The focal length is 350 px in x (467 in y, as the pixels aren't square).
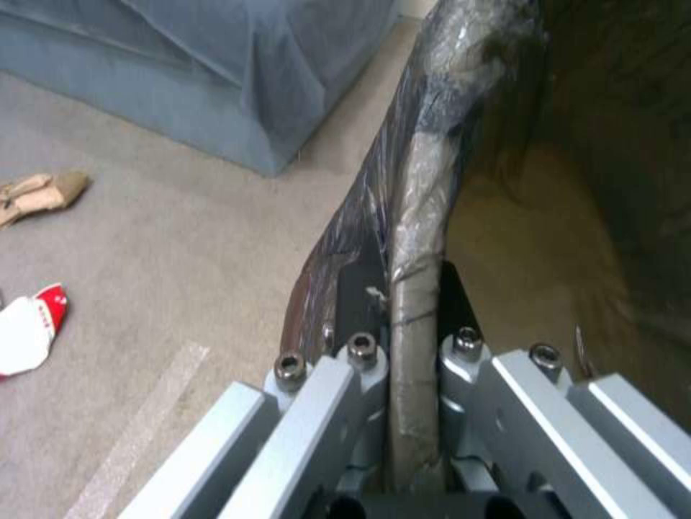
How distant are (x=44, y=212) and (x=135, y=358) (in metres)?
0.451

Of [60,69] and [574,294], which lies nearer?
[574,294]

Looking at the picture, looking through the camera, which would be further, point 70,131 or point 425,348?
point 70,131

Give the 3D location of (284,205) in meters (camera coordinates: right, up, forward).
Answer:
(-0.132, 0.096, 0.781)

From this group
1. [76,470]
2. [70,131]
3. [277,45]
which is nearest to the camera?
[76,470]

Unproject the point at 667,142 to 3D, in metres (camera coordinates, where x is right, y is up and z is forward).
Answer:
(0.151, 0.043, 0.164)

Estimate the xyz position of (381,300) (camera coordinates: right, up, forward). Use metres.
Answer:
(0.011, -0.009, 0.109)

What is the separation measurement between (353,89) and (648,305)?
0.935 m

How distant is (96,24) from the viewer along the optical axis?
79.1 centimetres

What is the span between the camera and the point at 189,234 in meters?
0.751

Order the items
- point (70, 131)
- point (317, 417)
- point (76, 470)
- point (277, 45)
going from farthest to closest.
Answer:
point (70, 131) → point (277, 45) → point (76, 470) → point (317, 417)

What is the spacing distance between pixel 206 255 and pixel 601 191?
2.210 feet

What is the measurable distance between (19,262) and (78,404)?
1.146 feet

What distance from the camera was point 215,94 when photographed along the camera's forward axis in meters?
0.753

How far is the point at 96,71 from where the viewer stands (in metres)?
0.923

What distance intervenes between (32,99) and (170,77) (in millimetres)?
653

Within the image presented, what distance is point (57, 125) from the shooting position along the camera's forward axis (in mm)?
1004

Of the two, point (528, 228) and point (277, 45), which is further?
point (277, 45)

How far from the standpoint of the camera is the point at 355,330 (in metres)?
0.103

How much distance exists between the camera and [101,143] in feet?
3.102

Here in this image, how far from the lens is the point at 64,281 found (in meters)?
0.693

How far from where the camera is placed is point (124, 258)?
0.722m

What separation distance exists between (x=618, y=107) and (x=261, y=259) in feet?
2.017
